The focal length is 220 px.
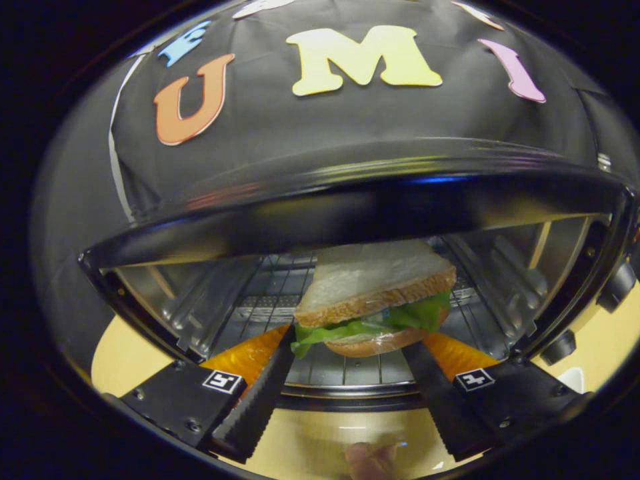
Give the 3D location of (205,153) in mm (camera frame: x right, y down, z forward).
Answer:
(-278, -229, 417)

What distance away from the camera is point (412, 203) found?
60 mm

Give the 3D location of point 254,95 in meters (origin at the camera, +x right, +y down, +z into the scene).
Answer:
(-0.168, -0.384, 0.380)

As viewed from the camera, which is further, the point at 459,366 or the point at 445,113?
the point at 445,113

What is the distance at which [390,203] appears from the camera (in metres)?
0.061

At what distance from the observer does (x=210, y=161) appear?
425 mm

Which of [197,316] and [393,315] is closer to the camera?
[393,315]

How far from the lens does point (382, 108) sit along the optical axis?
14.83 inches

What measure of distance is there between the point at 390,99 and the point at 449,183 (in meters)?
0.471

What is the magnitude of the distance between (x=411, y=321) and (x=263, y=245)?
0.087 meters

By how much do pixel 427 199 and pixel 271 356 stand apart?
0.389ft

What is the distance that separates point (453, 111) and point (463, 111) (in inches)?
1.12

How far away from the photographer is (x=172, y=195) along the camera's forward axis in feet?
1.447

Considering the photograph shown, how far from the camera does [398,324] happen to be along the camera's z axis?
0.327 feet

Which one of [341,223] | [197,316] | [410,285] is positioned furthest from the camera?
[197,316]

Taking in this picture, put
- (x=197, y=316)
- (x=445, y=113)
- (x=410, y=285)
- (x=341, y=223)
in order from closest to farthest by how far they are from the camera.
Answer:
(x=341, y=223) < (x=410, y=285) < (x=197, y=316) < (x=445, y=113)

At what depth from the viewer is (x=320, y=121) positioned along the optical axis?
1.330ft

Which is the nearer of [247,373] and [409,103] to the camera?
[247,373]

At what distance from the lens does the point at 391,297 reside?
0.098 m

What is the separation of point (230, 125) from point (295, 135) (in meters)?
0.163

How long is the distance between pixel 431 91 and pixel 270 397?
0.611 meters

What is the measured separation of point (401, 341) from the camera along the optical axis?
100 millimetres

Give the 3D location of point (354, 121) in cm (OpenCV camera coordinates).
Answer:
(6.7, -29.4, 39.9)
